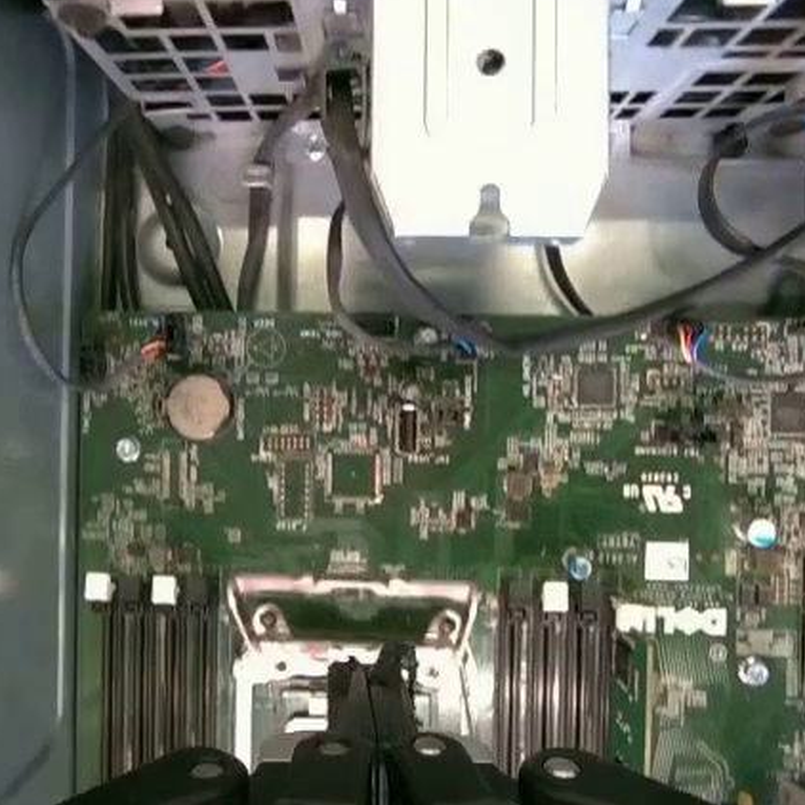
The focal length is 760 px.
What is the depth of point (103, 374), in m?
0.243
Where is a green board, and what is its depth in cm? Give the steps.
Pixel: (351, 462)
Edges: (80, 548), (802, 575)
Size in pixels = √((802 − 80)² + (575 − 548)²) = 723 px
True size ≈ 22.6 cm
Distance = focal length × true size / size in pixels = 760 × 22.6 / 723 = 23.8 cm
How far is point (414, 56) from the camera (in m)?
0.157
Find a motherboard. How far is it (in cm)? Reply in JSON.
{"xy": [653, 565], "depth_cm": 23.2}
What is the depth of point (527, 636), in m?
0.232
